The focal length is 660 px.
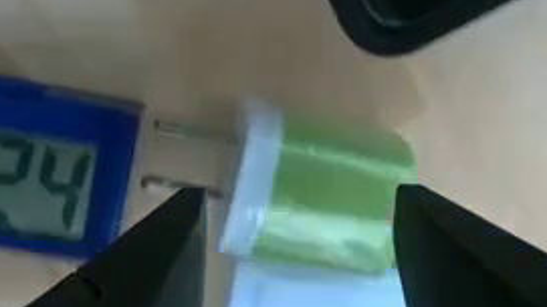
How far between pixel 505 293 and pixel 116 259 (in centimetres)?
4.4

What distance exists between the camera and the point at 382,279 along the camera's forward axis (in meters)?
0.154

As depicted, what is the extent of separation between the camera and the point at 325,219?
13.5 centimetres

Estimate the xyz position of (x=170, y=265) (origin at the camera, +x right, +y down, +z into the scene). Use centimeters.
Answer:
(-1.2, 1.3, 7.8)

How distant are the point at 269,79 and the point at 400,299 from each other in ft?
0.196

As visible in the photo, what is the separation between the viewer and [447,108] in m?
0.157

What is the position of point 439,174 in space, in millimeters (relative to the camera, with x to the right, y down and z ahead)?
(40, 5, 162)

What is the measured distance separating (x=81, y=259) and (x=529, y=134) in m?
0.109

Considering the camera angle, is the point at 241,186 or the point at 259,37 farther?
the point at 259,37

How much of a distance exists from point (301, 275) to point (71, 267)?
5.6cm

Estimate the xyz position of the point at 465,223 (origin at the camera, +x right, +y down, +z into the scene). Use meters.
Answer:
(0.026, 0.009, 0.090)

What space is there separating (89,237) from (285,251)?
0.043m

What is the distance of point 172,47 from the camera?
14.9 centimetres

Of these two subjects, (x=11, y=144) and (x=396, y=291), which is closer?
(x=11, y=144)

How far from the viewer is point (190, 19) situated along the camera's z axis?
0.147 meters

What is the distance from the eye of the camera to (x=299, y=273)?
151 millimetres

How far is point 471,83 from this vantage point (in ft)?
0.508

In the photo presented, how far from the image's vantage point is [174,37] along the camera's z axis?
0.486 ft

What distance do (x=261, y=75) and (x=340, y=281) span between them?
0.050 meters

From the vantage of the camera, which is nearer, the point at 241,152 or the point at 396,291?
the point at 241,152

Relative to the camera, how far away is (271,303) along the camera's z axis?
0.500 feet
